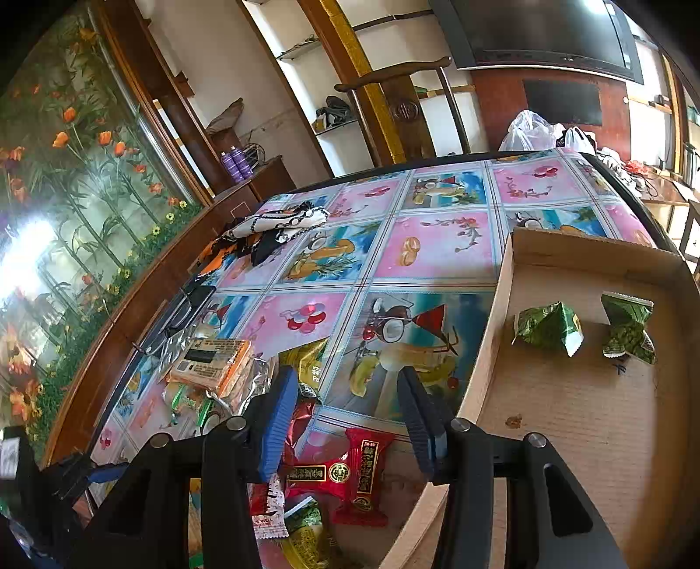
| wooden chair pixel | (393, 79) |
| camera-to-spot at (357, 516) distance | 13.0 centimetres |
| greater camera distance (the spot at (332, 213), the spot at (350, 294)) | The spot at (332, 213) |
| distance from the patterned scarf at (280, 223) to the spot at (349, 390) | 31.9 centimetres |
